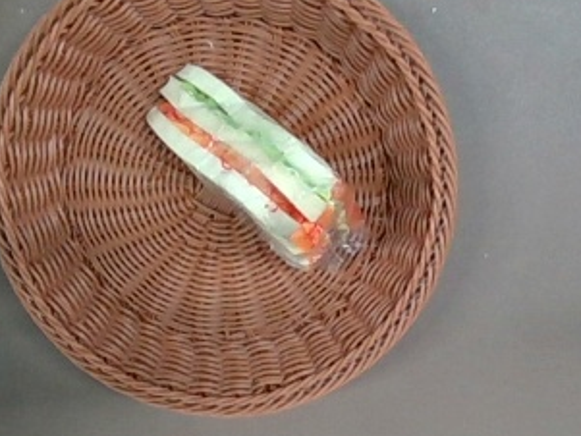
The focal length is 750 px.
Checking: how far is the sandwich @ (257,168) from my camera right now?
Around 16 inches

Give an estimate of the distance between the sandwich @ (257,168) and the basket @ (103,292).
Around 7 inches

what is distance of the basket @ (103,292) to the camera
Around 21 inches

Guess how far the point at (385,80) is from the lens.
Around 19 inches

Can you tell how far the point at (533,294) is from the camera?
Around 21 inches

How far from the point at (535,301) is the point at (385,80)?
Around 8 inches

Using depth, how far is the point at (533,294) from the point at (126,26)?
Around 13 inches

